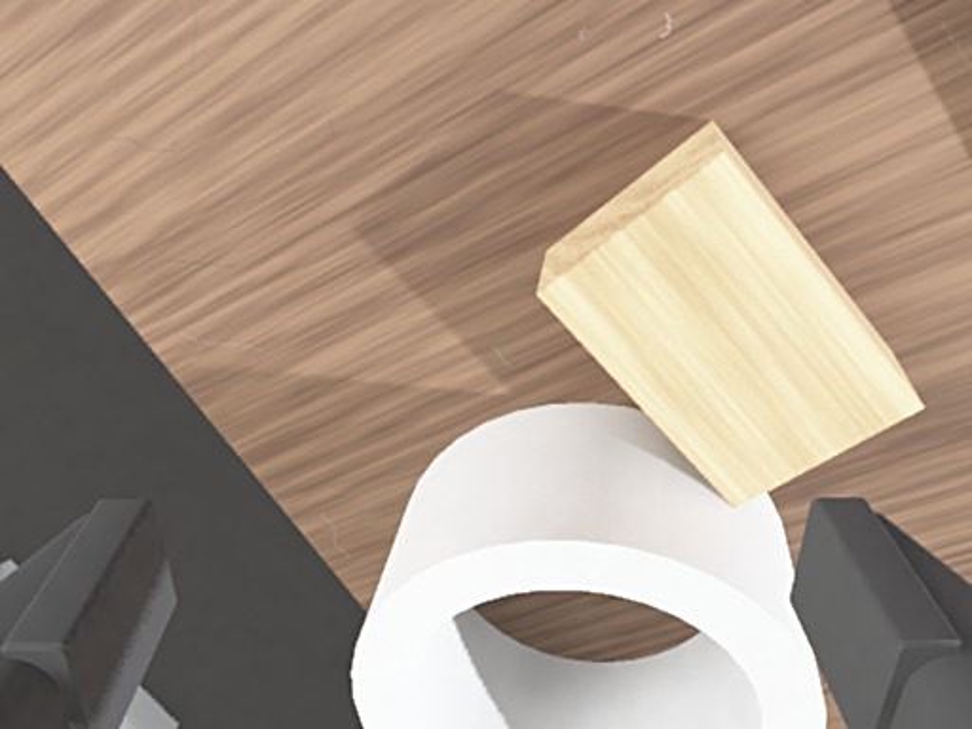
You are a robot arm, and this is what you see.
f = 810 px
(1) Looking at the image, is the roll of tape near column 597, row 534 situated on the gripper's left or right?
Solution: right
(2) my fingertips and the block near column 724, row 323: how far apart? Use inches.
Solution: ~2.9 in
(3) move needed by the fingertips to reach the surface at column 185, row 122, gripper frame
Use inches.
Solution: 2.5 in left, 1.3 in up and 3.9 in forward
